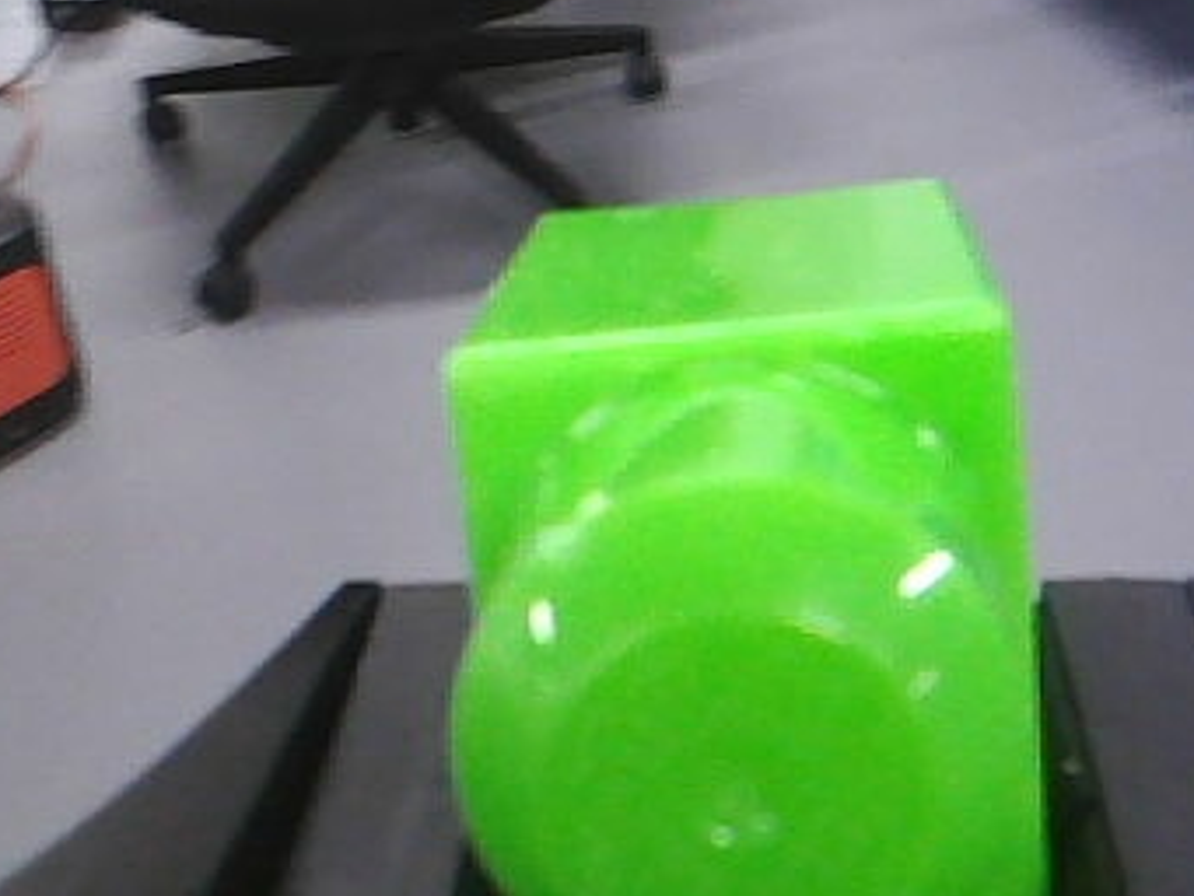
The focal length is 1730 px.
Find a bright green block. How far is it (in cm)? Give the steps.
Location: (751, 771)
Edges: (463, 672), (1030, 644)
Size in pixels = √((1030 - 463)² + (672 - 644)²) = 568 px
Real size ≈ 2.9 cm
Distance from the camera = focal length × real size / size in pixels = 1730 × 2.9 / 568 = 8.8 cm
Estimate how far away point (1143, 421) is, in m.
1.713
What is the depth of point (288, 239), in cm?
196.5
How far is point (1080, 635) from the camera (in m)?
0.104
